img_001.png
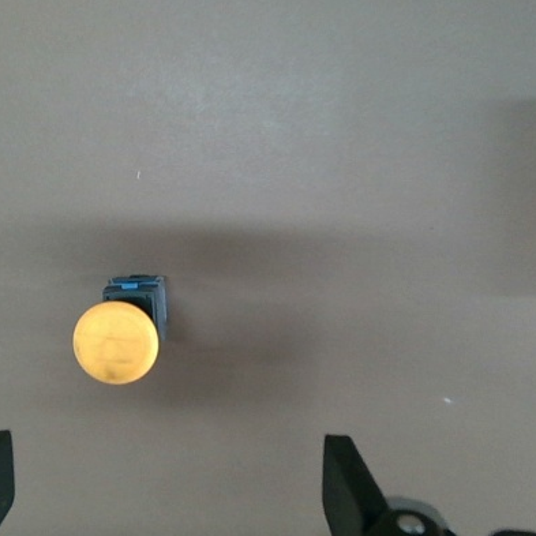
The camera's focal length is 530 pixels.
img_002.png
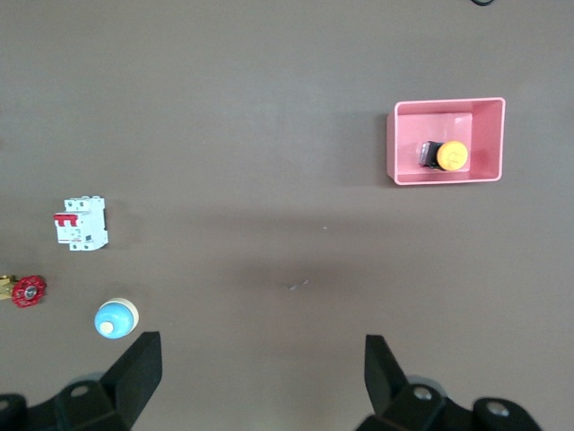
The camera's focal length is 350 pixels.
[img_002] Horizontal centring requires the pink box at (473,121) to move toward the left.
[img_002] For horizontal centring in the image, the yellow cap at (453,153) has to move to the left.
